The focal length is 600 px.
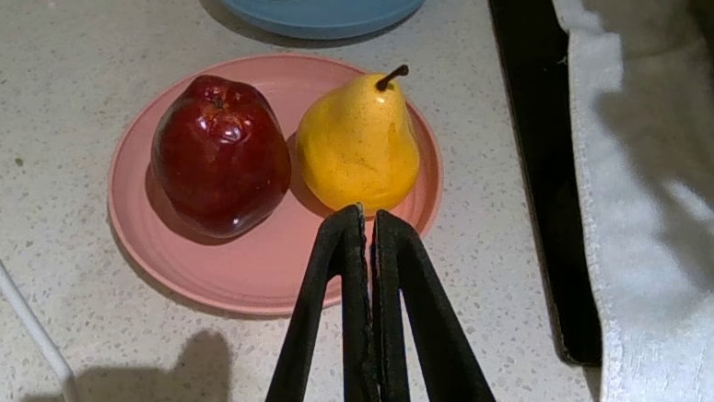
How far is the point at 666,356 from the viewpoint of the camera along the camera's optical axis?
328mm

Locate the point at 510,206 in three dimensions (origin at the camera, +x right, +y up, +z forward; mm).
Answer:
(99, -5, 400)

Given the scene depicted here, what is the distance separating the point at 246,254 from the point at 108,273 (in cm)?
8.4

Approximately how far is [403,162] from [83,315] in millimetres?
202

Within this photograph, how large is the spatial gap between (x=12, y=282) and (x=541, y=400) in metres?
0.31

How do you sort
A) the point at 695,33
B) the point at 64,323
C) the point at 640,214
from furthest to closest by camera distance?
the point at 695,33 → the point at 640,214 → the point at 64,323

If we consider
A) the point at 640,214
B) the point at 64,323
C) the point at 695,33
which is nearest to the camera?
the point at 64,323

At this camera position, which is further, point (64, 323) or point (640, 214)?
point (640, 214)

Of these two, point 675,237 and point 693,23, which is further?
point 693,23

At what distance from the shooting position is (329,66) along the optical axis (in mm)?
442

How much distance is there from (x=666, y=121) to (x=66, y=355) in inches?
16.43

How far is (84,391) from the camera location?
300mm

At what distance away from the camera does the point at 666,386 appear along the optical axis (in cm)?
32.0

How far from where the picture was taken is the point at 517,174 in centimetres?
41.7

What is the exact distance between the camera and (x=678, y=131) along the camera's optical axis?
17.08 inches

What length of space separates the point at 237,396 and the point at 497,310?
0.16 metres

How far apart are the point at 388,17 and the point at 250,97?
20.4cm

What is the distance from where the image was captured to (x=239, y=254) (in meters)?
0.35

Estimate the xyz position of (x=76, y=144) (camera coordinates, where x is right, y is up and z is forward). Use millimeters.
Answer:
(-196, 40, 407)

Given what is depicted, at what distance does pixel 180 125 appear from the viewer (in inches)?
11.79

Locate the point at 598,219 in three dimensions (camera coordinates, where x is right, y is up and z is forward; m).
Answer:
(0.149, -0.013, 0.386)

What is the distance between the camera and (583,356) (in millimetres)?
333

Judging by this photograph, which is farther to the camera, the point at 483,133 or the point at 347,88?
the point at 483,133
